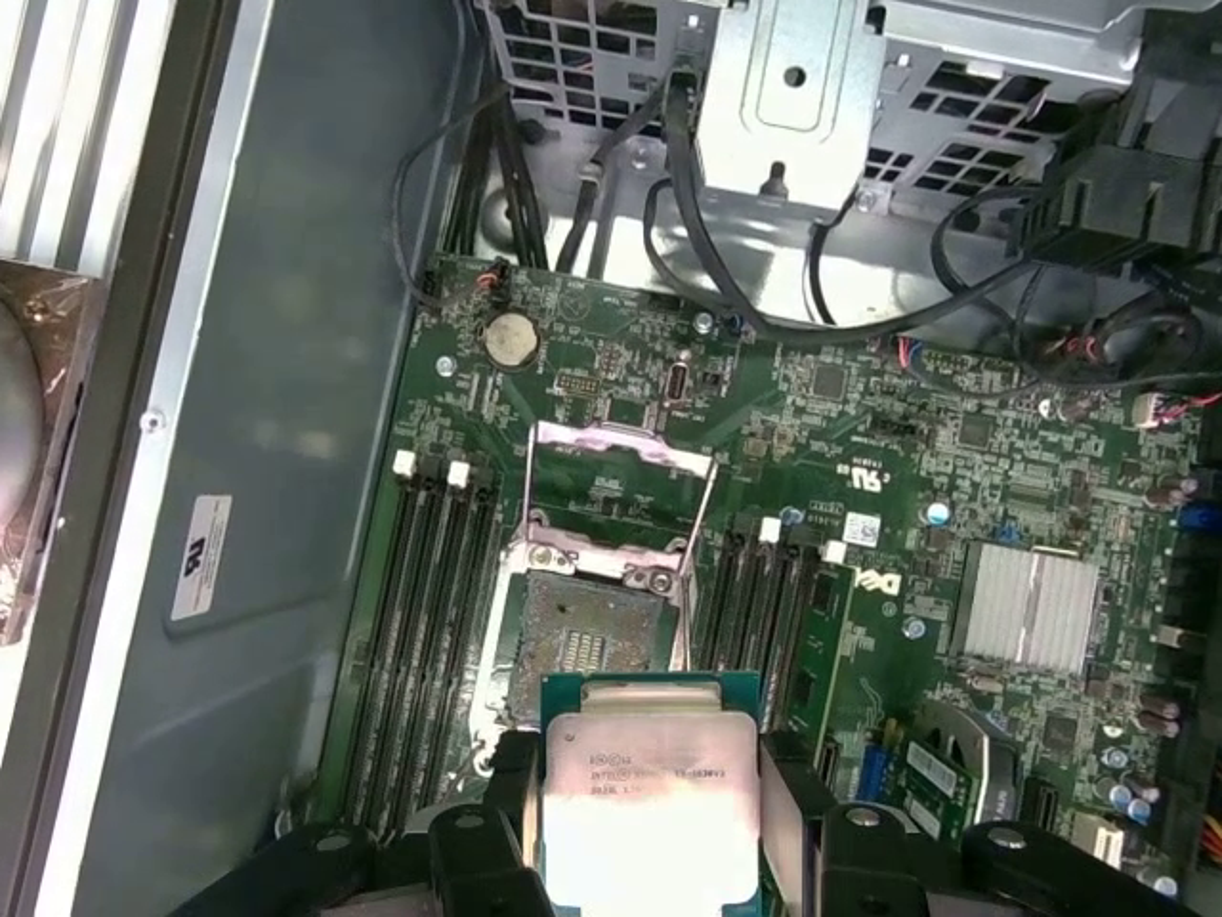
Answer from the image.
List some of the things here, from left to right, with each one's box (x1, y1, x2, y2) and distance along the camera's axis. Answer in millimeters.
green motherboard: [315, 256, 1195, 837]; 287 mm
black RAM slot: [346, 476, 439, 823]; 289 mm
black RAM slot: [370, 487, 470, 837]; 289 mm
black RAM slot: [391, 485, 496, 825]; 288 mm
black cable: [556, 80, 664, 273]; 278 mm
black cable: [642, 178, 726, 311]; 287 mm
black cable: [664, 82, 1033, 346]; 224 mm
black RAM slot: [693, 529, 748, 671]; 285 mm
black RAM slot: [762, 529, 821, 728]; 282 mm
black cable: [804, 224, 836, 327]; 301 mm
black cable: [903, 342, 1046, 401]; 273 mm
black cable: [930, 185, 1037, 323]; 278 mm
silver heatsink: [953, 543, 1098, 674]; 275 mm

